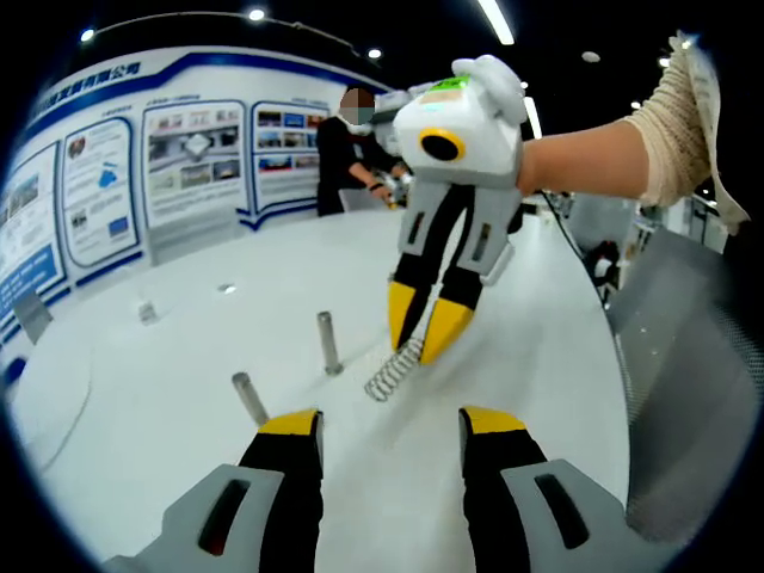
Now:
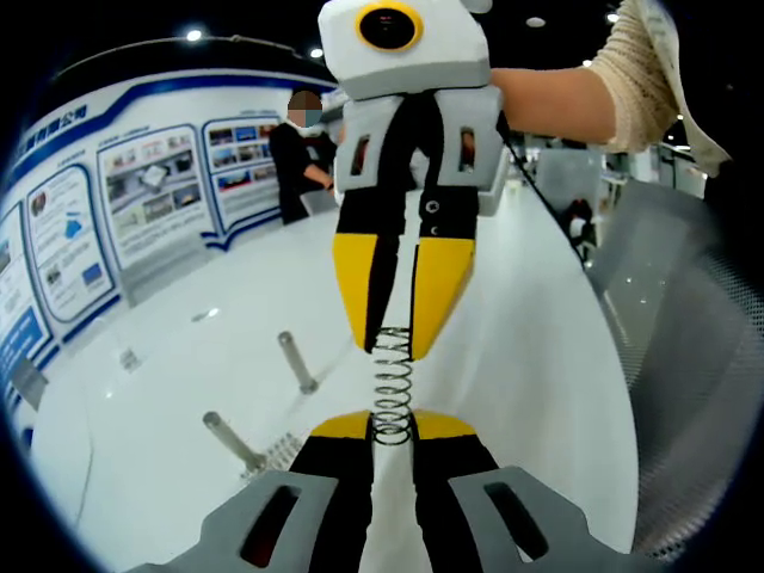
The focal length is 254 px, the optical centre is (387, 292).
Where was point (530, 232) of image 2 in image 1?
[557, 264]
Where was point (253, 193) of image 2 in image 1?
[292, 180]
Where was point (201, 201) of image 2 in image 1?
[239, 177]
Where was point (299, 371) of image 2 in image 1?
[328, 352]
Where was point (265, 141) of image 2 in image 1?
[312, 131]
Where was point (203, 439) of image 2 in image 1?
[221, 400]
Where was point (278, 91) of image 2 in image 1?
[332, 84]
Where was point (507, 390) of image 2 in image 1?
[516, 402]
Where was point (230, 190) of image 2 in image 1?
[270, 173]
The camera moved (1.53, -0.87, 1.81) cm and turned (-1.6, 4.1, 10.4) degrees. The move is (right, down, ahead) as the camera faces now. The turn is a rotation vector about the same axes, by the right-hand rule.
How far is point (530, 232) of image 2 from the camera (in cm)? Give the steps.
In image 1: (557, 264)
Lens distortion: too large to triangulate
Estimated depth ~ 49.2 cm
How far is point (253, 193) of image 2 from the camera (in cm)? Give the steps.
In image 1: (292, 180)
Lens distortion: too large to triangulate
Estimated depth ~ 202.7 cm
